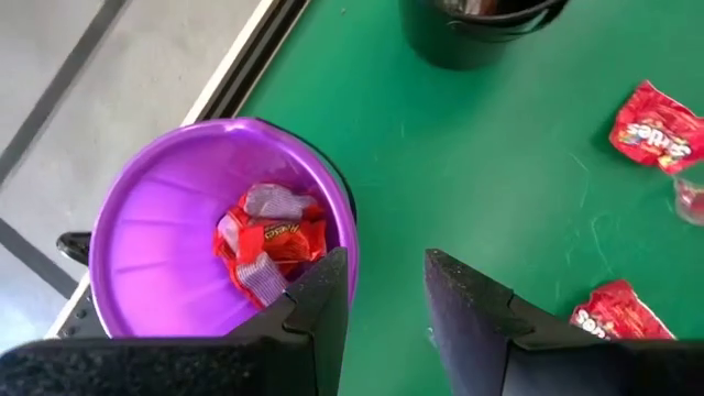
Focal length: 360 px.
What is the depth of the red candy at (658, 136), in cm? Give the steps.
True size ~ 6.0 cm
Opposite edges: (641, 163), (680, 104)
Size in pixels = sqrt((680 - 641)**2 + (163 - 104)**2) = 71 px
Distance from the camera = focal length * true size / size in pixels = 360 * 6.0 / 71 = 30.4 cm
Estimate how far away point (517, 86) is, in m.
0.331
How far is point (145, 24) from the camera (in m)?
1.289
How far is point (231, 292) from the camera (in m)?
0.316
